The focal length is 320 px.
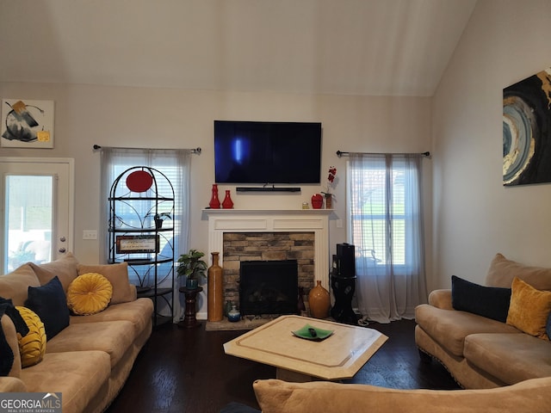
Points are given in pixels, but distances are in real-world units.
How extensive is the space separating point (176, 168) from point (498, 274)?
368 cm

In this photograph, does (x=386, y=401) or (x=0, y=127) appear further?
(x=0, y=127)

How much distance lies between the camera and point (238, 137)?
4238 mm

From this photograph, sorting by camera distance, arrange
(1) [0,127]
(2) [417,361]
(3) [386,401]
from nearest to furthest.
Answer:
1. (3) [386,401]
2. (2) [417,361]
3. (1) [0,127]

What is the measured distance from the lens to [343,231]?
4.43 metres

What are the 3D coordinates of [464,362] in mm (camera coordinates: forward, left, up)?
(2402, -1397, -1155)

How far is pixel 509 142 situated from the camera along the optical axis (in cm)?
316

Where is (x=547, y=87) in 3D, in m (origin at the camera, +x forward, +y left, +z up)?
(2.75, -2.31, 1.01)

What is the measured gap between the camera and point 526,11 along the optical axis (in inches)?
118

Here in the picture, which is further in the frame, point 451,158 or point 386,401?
point 451,158

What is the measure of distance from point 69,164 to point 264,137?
2479 mm

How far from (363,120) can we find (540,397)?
415cm

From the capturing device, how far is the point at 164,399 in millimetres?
2375

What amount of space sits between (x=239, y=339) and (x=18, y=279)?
5.34 ft

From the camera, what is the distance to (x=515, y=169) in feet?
10.1

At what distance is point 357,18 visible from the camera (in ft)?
12.3

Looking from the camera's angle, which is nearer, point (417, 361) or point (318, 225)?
point (417, 361)

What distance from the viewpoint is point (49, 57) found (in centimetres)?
388

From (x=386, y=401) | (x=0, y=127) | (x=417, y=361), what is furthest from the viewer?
(x=0, y=127)

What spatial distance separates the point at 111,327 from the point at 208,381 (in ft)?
2.89

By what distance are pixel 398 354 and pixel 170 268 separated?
9.20 feet

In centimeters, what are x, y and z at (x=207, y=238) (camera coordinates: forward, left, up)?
(426, 89, -42)

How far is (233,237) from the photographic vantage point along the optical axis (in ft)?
13.9
